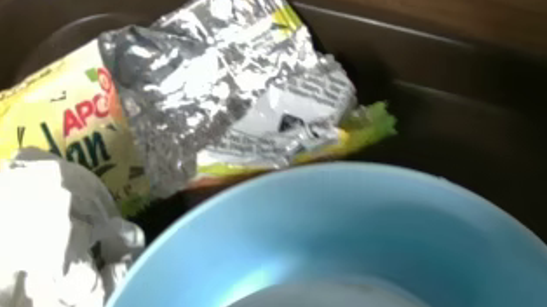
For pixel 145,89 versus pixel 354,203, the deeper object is pixel 145,89.
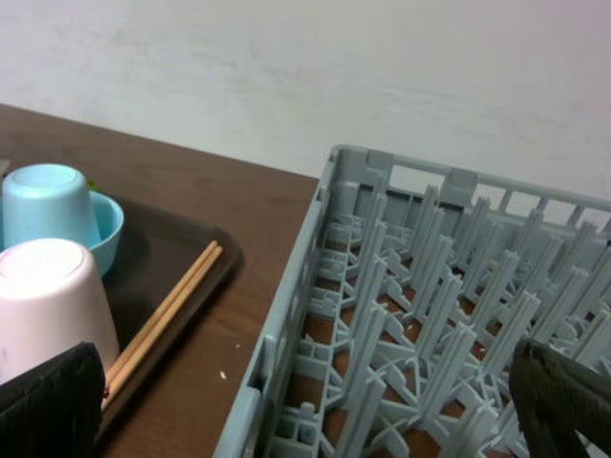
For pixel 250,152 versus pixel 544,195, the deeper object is pixel 250,152.
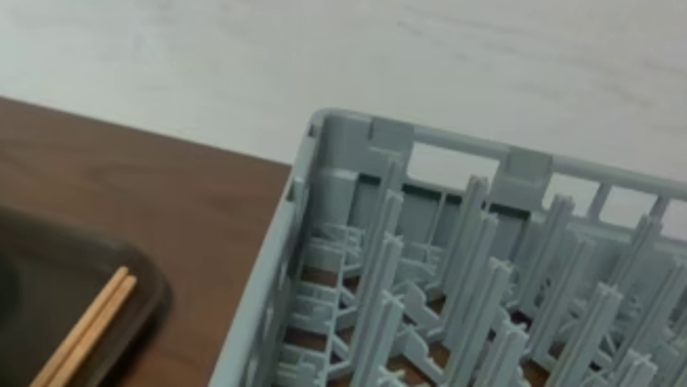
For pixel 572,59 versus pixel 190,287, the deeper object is pixel 572,59.
